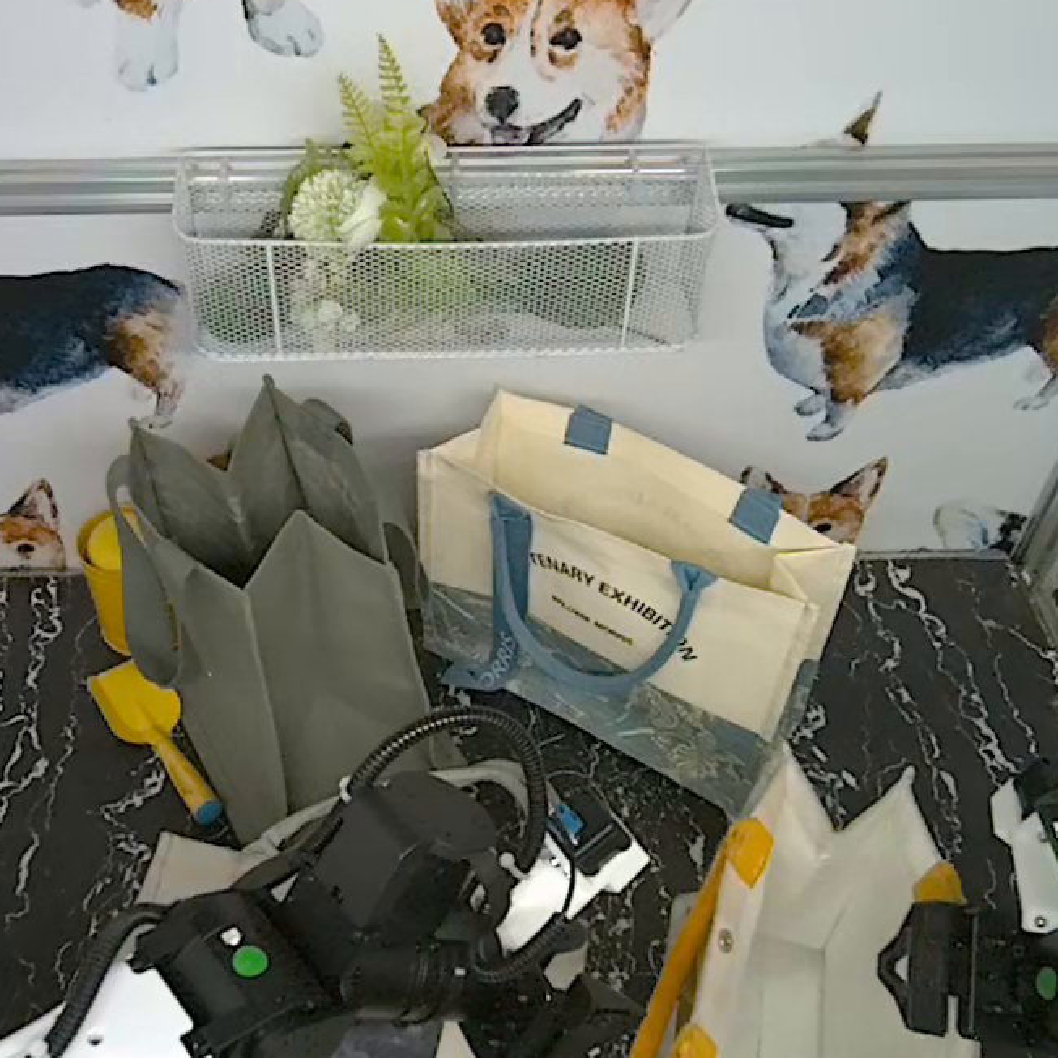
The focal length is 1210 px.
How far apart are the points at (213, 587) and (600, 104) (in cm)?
47.7
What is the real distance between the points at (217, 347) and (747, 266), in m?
0.443
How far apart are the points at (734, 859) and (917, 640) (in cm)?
52.6
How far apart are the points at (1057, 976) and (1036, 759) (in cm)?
60.0
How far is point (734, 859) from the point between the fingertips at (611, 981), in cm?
12.5
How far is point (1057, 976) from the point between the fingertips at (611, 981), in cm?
23.3
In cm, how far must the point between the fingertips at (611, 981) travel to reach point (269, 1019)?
26.1
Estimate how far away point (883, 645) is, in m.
1.177
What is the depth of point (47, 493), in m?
1.203
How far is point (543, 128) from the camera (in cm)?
93.6
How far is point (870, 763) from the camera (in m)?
1.087
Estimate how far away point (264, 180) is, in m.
0.914
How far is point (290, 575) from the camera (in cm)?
92.3
